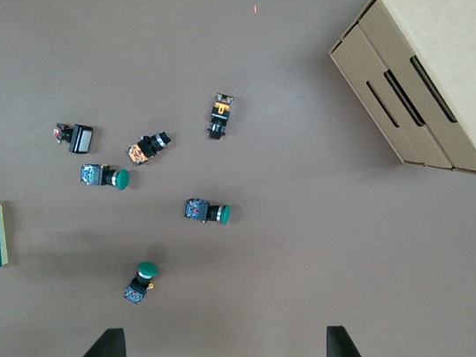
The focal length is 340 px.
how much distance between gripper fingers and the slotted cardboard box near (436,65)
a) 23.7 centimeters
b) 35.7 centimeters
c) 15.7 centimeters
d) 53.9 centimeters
b
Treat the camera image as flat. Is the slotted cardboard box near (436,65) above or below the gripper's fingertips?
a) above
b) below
a
